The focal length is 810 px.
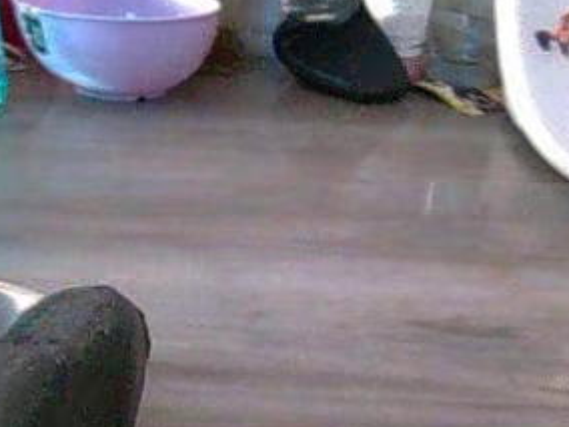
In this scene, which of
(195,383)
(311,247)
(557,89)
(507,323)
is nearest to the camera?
(195,383)

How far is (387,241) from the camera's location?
39.5 centimetres

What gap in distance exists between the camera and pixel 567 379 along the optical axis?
290mm

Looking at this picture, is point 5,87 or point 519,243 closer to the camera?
point 519,243

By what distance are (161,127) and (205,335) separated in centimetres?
25.2

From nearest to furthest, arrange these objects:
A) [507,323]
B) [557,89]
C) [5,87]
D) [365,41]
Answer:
[507,323]
[557,89]
[5,87]
[365,41]

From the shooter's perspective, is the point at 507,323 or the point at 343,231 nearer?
the point at 507,323

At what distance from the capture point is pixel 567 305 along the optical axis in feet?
1.125

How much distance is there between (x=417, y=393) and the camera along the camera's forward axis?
27.9 centimetres

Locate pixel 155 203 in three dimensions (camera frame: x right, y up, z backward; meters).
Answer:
(-0.066, 0.005, -0.421)

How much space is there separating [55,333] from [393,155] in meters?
0.444

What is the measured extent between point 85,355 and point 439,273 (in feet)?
0.980

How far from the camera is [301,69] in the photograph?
0.622m

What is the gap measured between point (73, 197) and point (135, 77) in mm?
157

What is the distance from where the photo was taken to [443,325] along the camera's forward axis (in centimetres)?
32.2

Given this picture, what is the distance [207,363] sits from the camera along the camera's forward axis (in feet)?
0.950

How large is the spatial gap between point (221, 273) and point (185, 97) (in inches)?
10.57

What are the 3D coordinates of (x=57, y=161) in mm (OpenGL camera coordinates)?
(-127, 29, -465)

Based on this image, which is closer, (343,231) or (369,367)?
(369,367)

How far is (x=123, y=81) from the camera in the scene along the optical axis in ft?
1.820

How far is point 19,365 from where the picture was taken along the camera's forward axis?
2.92 inches

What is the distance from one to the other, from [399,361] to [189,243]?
0.127 m

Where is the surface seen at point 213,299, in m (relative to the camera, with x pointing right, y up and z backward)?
(-0.029, -0.035, -0.333)
